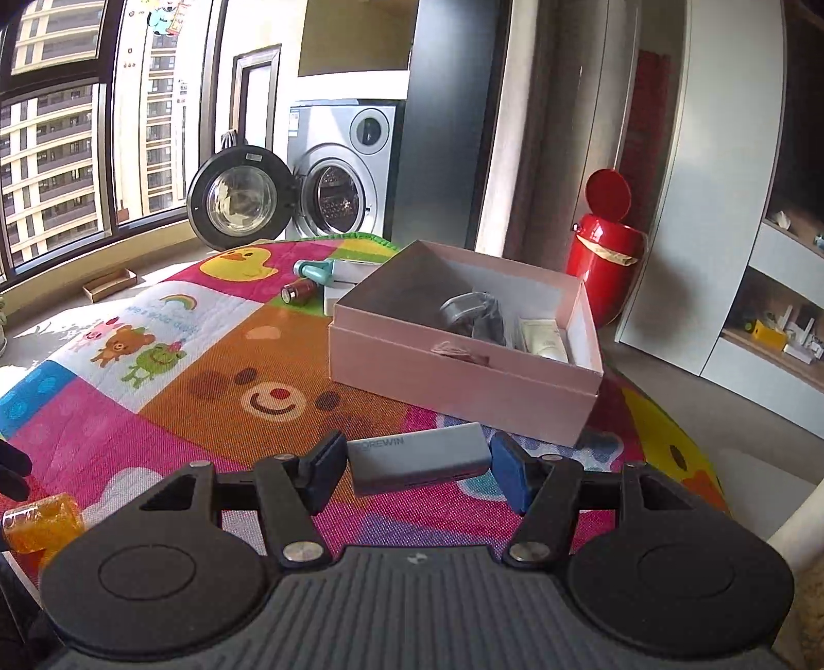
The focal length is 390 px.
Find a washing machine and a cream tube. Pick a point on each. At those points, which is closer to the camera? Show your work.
Washing machine: at (340, 176), depth: about 150.9 cm
Cream tube: at (546, 338), depth: about 35.6 cm
Comparison: 35.6 < 150.9
Closer to the camera: cream tube
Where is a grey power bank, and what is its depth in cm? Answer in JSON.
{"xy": [412, 464], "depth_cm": 12.4}
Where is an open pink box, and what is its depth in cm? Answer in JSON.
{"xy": [464, 371], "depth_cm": 26.1}
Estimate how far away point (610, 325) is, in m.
1.614
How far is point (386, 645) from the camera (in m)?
0.037
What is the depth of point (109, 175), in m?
1.389
